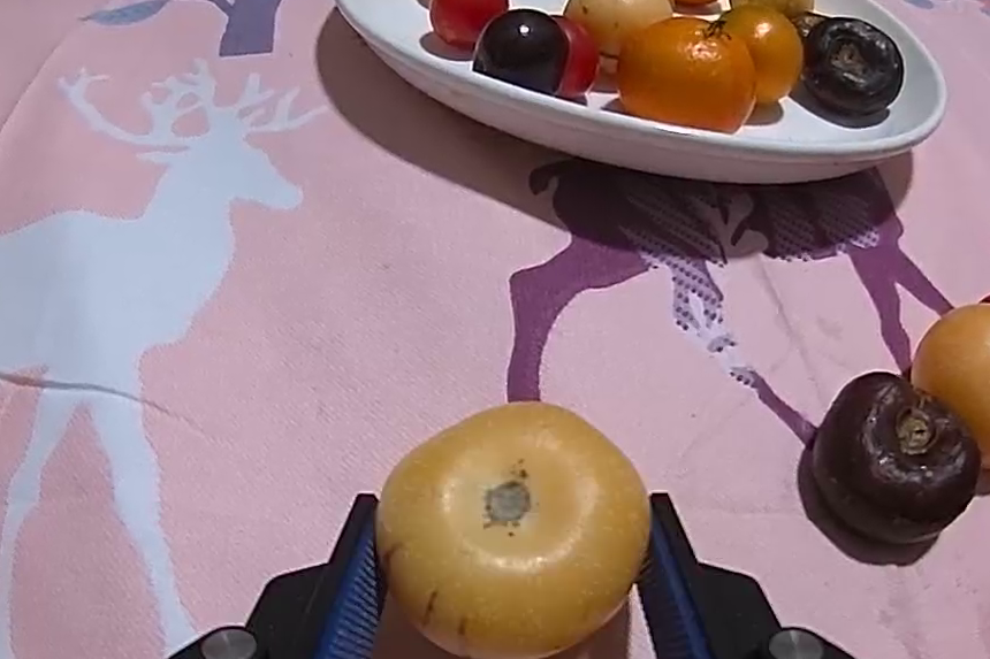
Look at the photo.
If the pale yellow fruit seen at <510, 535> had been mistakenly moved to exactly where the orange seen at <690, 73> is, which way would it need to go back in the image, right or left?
Left.
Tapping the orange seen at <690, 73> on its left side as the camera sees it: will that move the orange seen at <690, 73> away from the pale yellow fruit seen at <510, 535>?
Yes.
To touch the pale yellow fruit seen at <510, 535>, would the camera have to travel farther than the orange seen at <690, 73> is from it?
No.
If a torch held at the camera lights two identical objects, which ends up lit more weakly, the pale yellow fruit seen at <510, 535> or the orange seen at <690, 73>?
The orange.
